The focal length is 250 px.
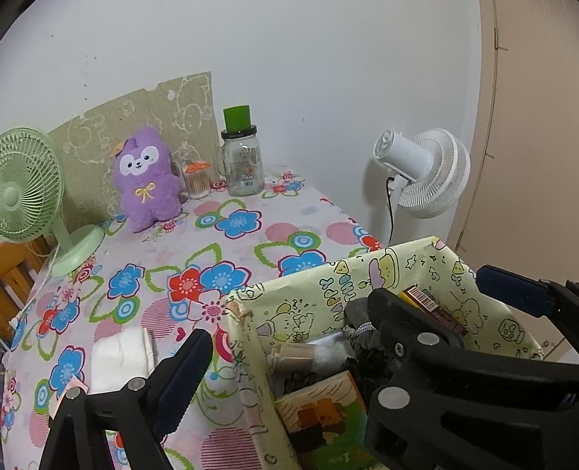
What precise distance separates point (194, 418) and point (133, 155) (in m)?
0.490

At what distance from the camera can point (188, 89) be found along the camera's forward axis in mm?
478

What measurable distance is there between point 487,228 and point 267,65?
1094 millimetres

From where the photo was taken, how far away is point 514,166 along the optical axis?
2.268ft

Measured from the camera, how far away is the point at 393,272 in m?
0.207

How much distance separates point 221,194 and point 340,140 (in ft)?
1.257

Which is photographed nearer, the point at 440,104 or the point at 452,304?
the point at 452,304

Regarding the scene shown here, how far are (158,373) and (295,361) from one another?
0.139 meters

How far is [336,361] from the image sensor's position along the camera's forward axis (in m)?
0.190

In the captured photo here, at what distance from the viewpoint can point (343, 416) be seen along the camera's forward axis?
4.94 inches

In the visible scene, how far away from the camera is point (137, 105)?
445mm

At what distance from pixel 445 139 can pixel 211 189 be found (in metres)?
0.635

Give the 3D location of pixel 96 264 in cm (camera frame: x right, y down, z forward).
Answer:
(-37.2, 4.3, 38.2)

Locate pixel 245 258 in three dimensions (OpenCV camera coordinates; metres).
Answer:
(-0.063, 0.032, 0.359)

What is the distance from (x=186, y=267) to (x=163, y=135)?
354mm

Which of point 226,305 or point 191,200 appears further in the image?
point 191,200

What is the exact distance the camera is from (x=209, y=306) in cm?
28.8

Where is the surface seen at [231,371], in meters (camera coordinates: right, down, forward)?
(-0.058, 0.131, 0.217)

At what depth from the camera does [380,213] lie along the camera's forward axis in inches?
36.43

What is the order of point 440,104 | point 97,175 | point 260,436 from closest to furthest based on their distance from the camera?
point 260,436 < point 97,175 < point 440,104

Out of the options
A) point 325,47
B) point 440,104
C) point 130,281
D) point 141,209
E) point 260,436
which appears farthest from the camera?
point 440,104

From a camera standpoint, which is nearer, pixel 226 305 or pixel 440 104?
pixel 226 305

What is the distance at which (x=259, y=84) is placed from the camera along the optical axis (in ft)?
1.765
